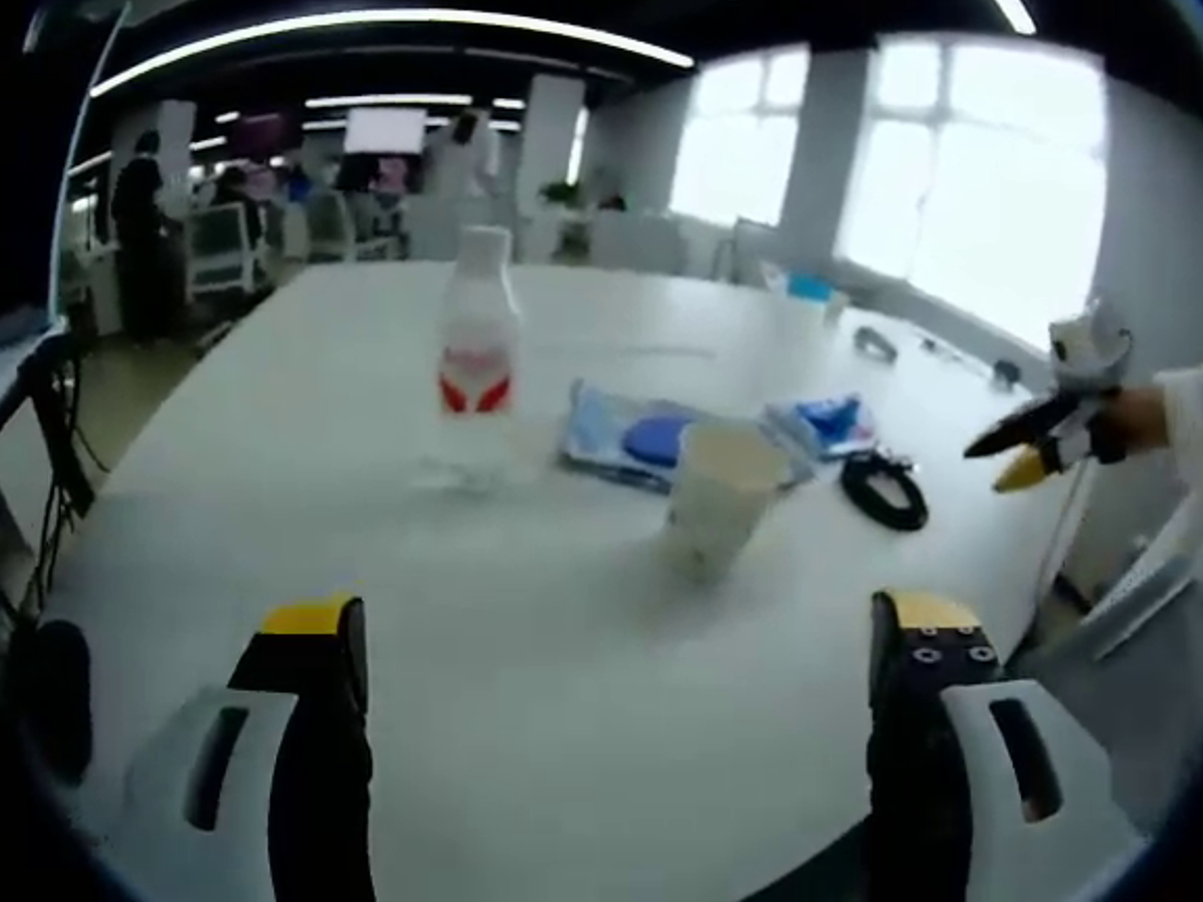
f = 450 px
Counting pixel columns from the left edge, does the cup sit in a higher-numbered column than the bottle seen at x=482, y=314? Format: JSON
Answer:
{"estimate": "yes"}
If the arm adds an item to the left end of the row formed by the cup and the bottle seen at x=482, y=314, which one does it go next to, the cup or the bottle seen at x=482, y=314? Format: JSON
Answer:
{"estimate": "the bottle"}
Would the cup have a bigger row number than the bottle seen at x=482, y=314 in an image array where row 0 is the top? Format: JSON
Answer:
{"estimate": "yes"}
